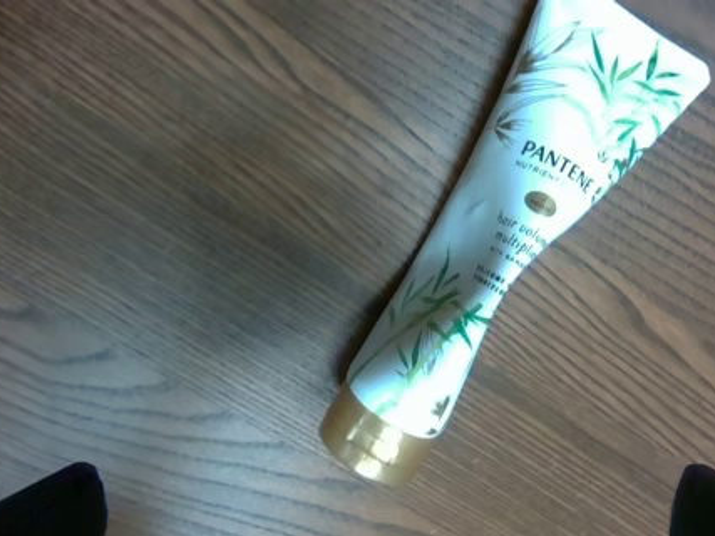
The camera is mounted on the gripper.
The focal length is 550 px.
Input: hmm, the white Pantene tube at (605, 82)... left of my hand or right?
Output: right
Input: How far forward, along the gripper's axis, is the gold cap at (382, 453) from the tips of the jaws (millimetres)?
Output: 102 mm
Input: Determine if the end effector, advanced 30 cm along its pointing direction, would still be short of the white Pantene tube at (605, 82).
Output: no
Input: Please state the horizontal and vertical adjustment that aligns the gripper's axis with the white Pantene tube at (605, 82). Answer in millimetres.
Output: right by 86 mm / up by 57 mm
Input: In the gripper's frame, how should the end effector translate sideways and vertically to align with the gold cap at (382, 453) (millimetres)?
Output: right by 2 mm / down by 81 mm
